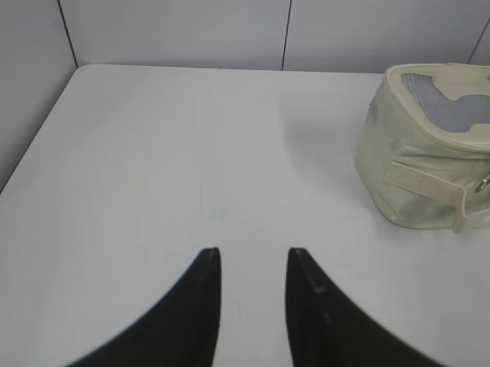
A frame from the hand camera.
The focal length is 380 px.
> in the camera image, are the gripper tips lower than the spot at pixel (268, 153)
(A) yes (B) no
(A) yes
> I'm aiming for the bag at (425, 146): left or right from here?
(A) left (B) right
(B) right
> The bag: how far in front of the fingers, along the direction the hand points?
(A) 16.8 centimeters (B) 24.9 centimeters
(B) 24.9 centimeters
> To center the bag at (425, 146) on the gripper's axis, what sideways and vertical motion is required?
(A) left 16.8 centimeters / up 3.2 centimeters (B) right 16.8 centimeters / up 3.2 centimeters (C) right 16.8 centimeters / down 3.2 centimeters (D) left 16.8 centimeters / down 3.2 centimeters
(C) right 16.8 centimeters / down 3.2 centimeters
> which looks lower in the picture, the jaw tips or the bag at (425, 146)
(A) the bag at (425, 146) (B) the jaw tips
(B) the jaw tips
